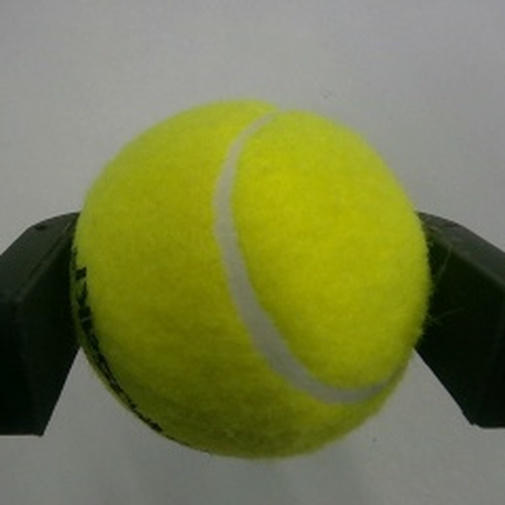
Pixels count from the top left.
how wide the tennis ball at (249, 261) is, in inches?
2.5in.
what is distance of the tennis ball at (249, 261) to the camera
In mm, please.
64mm.
